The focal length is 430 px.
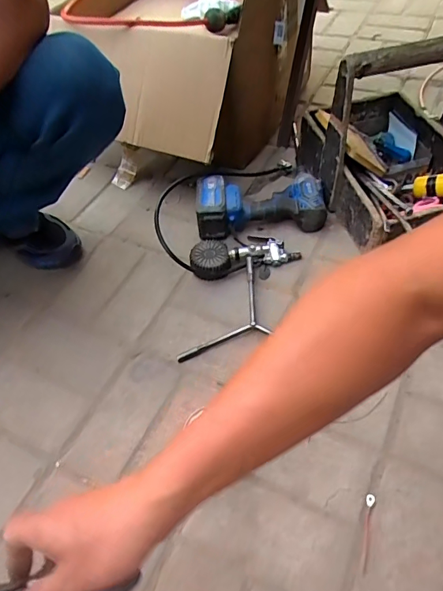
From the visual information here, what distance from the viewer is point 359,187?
0.738 m

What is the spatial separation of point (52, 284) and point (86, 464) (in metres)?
0.348

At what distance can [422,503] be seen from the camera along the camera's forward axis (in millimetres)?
530

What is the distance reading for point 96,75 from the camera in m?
0.544

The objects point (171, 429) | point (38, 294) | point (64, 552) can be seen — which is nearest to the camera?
point (64, 552)

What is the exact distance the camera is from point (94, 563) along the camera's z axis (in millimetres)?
268

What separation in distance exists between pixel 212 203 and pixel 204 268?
0.408ft

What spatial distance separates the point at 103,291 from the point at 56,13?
1.975 feet

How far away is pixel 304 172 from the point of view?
84.8cm

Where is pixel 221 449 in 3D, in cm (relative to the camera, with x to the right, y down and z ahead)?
(0.0, 10.0, 27.8)

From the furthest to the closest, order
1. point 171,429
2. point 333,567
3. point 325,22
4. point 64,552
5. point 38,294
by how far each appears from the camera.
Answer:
point 325,22 > point 38,294 > point 171,429 > point 333,567 > point 64,552

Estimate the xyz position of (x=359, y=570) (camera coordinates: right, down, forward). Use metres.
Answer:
(0.160, 0.318, 0.495)

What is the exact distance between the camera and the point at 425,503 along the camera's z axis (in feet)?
1.736

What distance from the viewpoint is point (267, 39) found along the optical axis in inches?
35.52

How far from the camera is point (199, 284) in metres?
0.770

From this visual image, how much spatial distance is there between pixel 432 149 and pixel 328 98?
0.366 m

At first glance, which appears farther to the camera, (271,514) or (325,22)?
(325,22)

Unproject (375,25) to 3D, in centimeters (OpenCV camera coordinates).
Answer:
(43.6, -76.7, 121.3)

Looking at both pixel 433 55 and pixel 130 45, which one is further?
pixel 130 45

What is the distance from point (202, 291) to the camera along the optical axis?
76.1 cm

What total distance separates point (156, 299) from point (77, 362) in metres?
0.171

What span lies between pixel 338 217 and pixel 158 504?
68.2 centimetres

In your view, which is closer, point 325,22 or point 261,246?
point 261,246
